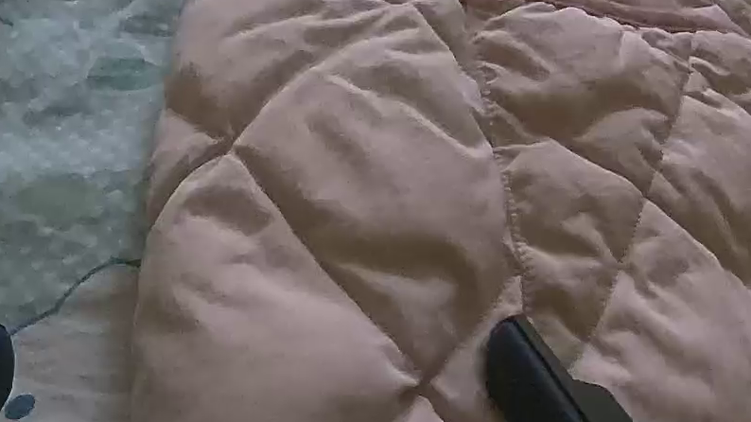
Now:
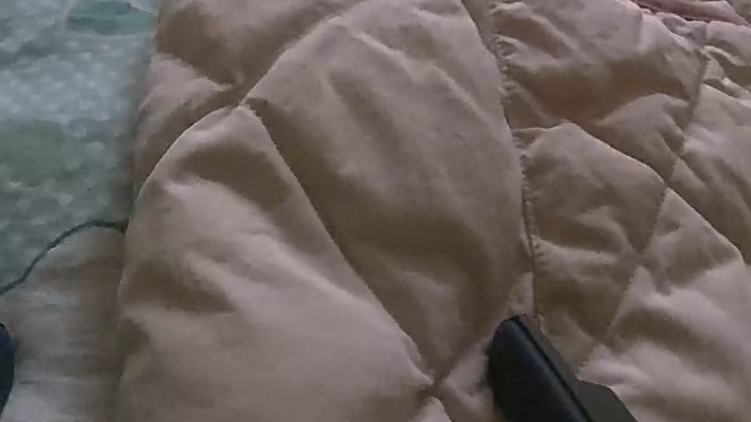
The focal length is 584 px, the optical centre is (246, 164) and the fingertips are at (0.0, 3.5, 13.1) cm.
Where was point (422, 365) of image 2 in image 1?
[406, 368]
